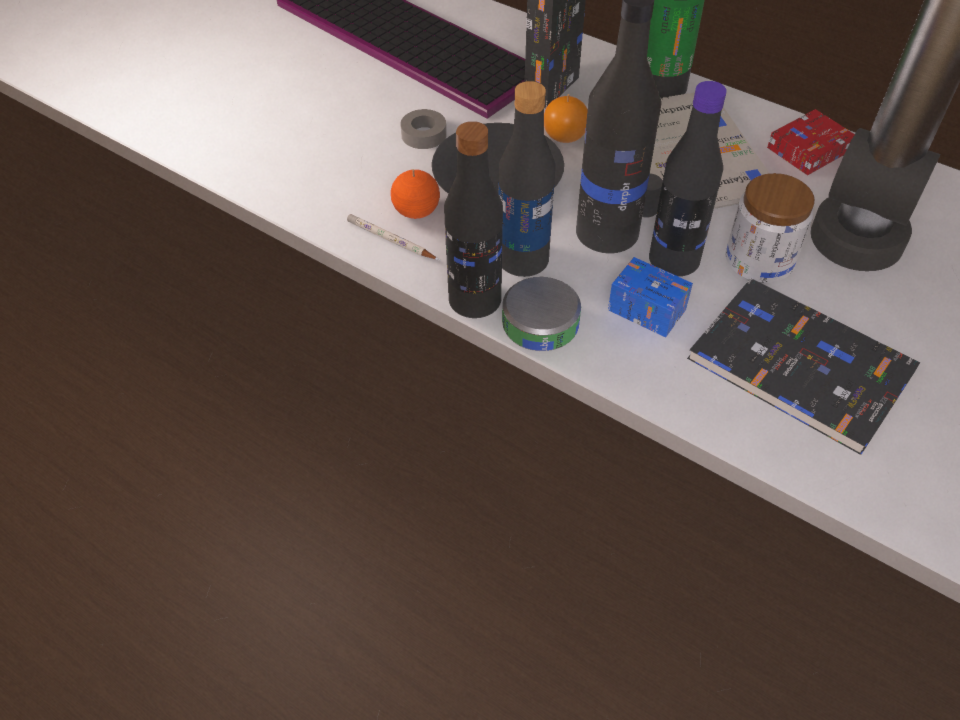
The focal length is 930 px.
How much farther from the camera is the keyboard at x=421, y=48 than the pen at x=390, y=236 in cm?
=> It's 23.6 cm deeper.
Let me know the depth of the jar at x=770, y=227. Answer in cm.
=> Approximately 99.7 cm.
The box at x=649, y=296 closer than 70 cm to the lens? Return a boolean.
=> false
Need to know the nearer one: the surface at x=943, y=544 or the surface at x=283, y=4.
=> The nearer one is the surface at x=943, y=544.
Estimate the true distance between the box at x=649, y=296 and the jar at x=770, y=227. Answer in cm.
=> Somewhere around 15.1 cm.
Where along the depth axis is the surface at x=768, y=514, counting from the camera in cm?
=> It's about 156.3 cm away.
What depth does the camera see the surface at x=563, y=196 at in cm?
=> It's about 115.9 cm away.
